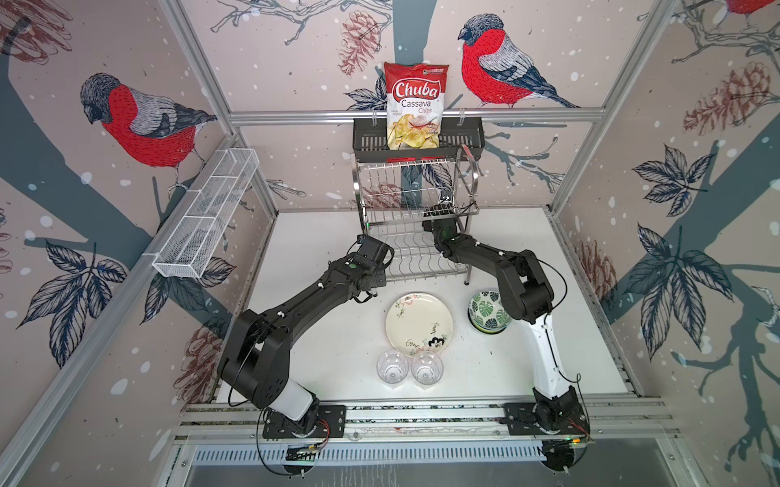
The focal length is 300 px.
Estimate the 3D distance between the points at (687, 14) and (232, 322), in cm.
149.3
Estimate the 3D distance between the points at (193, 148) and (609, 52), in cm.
120.3
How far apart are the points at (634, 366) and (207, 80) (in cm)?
148.6
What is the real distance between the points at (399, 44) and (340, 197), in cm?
60.8
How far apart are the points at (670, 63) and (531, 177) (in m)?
0.506
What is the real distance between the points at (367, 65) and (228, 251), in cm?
73.5
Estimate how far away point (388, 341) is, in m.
0.849
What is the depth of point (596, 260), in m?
1.023
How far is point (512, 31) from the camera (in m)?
0.807
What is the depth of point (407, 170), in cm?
114.8
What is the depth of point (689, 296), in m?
0.690
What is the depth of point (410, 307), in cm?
91.6
